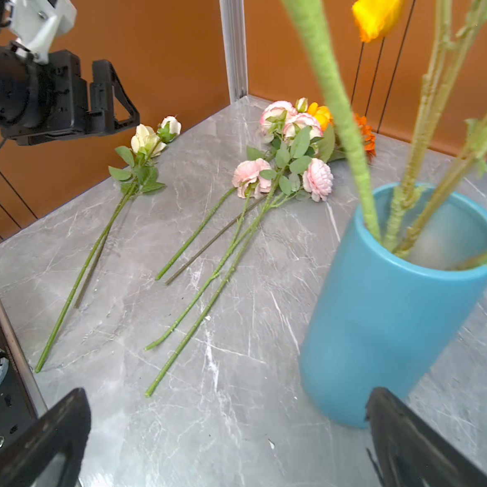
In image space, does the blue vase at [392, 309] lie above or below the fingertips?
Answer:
above
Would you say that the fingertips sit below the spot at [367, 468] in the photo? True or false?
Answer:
false
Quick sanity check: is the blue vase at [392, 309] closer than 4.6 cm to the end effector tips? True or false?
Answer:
false
